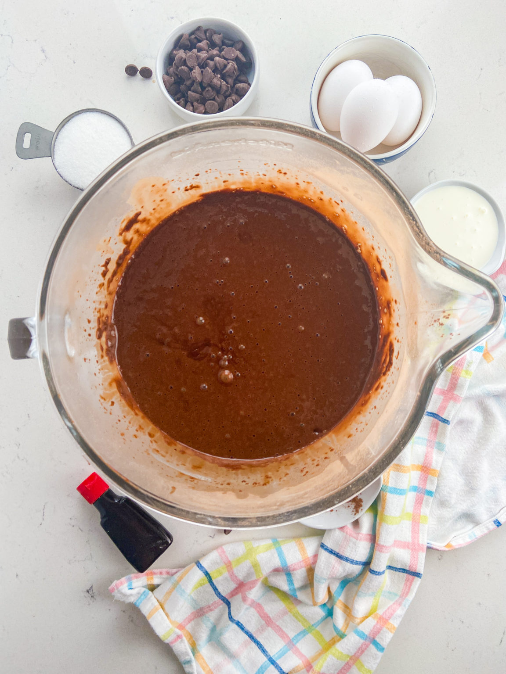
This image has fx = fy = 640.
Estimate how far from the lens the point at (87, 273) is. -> Roughly 46.9 cm.
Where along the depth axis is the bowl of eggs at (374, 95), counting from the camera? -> Roughly 46.9 cm.
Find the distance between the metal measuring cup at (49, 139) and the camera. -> Roughly 51.3 cm.
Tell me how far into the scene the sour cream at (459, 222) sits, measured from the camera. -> Roughly 51.9 cm.
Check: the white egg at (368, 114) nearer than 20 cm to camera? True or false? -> False.
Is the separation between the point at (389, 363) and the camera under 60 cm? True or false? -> True.
